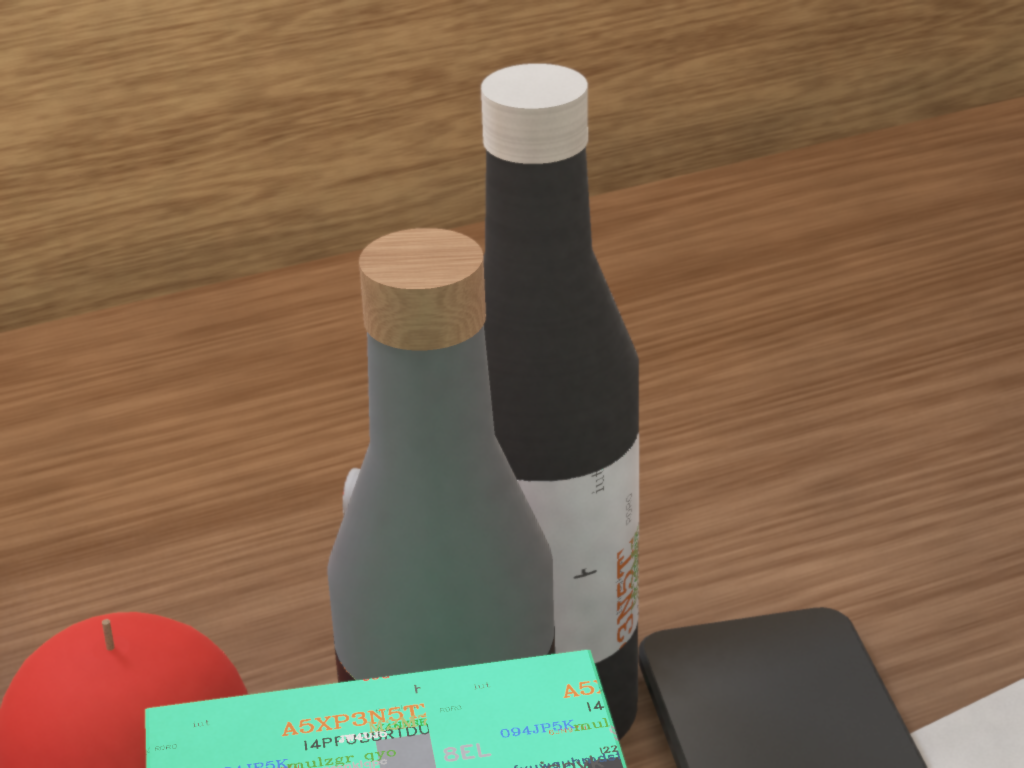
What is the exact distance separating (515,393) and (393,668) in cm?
10.7

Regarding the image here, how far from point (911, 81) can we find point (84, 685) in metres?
0.657

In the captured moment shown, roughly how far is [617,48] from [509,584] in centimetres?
54.8

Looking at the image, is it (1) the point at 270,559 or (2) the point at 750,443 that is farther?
(2) the point at 750,443

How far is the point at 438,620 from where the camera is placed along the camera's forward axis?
51.7 cm

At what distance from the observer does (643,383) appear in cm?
87.0

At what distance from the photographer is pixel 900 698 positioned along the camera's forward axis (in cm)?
69.9

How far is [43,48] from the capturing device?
2.958 feet

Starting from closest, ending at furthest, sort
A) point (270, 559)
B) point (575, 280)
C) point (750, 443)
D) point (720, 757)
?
point (575, 280), point (720, 757), point (270, 559), point (750, 443)

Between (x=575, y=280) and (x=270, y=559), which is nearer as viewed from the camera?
(x=575, y=280)

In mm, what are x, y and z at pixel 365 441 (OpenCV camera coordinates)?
(-60, 24, 840)

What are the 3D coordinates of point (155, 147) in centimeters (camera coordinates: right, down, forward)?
(-16.5, -11.0, 94.7)

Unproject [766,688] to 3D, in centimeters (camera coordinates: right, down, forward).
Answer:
(8.6, 10.3, 69.1)

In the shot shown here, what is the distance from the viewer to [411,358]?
0.492 meters

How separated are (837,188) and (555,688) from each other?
0.633 meters

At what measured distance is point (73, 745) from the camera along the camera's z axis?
60.2cm

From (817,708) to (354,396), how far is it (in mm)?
272

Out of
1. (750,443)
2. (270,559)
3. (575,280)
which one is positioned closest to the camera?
(575,280)

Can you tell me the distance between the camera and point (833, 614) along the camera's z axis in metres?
0.723

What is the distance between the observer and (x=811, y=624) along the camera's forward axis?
0.719 metres

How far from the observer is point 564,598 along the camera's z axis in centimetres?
63.9

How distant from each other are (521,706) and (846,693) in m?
0.295

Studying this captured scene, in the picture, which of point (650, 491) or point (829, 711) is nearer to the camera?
point (829, 711)
